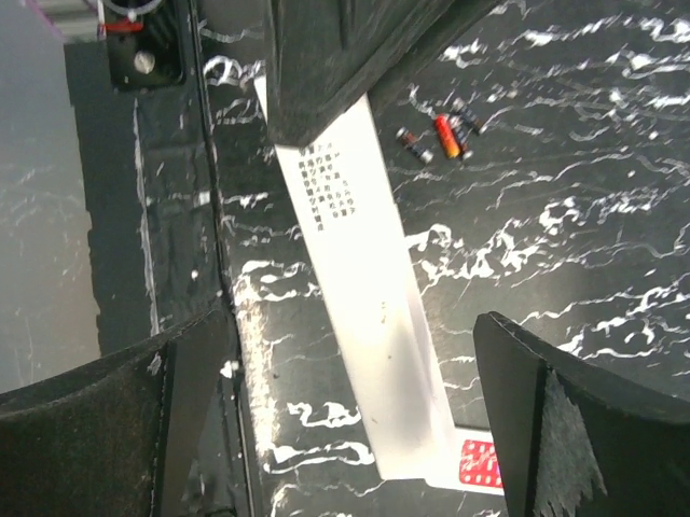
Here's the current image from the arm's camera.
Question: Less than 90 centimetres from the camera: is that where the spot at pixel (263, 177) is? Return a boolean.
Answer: true

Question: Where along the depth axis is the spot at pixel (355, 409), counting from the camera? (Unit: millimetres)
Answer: 441 millimetres

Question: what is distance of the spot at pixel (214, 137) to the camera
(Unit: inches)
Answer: 18 inches

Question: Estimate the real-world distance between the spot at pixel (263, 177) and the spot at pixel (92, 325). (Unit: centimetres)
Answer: 21 centimetres

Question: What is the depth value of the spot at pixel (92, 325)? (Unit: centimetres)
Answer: 45 centimetres

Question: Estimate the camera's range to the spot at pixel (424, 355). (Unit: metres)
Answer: 0.16 metres

